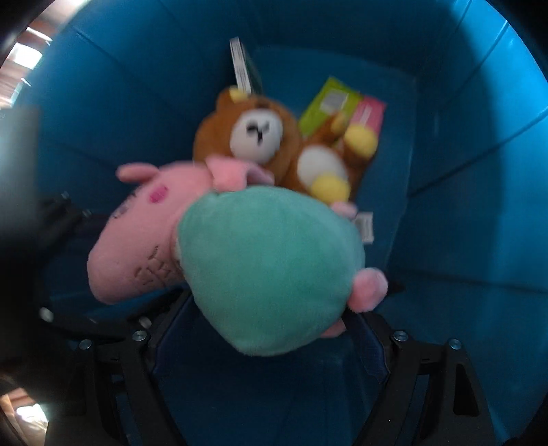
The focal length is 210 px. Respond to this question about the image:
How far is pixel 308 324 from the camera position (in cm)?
8.8

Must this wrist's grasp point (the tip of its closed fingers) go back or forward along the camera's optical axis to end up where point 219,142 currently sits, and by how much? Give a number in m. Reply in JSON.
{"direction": "forward", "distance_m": 0.043}

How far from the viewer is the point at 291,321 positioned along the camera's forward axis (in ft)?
0.285

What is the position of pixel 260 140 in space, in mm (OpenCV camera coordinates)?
(-9, -74, 160)

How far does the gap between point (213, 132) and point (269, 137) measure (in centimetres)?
5.5

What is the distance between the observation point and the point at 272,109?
170 millimetres

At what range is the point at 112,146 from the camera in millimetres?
171

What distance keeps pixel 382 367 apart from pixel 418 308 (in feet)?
0.412

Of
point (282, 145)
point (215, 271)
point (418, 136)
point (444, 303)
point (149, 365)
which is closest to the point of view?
point (149, 365)

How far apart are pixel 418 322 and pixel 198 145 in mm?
259

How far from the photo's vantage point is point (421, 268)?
6.60 inches

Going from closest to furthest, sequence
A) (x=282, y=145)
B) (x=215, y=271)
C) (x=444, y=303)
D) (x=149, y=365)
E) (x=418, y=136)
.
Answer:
(x=149, y=365) < (x=215, y=271) < (x=444, y=303) < (x=282, y=145) < (x=418, y=136)

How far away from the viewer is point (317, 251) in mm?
87

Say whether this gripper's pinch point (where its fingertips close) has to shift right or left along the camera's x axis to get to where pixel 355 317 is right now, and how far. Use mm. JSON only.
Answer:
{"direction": "right", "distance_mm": 39}

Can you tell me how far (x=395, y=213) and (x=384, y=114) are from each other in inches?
6.11

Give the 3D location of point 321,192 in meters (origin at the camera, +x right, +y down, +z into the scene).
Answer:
(0.041, -0.033, 0.170)

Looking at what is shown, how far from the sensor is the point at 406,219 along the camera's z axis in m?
0.232

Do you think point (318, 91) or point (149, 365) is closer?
point (149, 365)

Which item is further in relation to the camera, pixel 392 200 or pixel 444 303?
pixel 392 200

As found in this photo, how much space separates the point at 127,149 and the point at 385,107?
0.366m

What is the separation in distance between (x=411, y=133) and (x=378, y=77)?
0.117m

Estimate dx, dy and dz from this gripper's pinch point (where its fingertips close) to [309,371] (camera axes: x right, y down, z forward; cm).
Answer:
(5.4, 16.0, 12.1)

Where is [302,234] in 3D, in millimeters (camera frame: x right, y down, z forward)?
(13, 1, 88)

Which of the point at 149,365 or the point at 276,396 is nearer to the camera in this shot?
the point at 149,365

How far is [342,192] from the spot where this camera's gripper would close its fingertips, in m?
0.101

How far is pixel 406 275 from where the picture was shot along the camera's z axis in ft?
0.634

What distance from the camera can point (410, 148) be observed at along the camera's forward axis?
247 mm
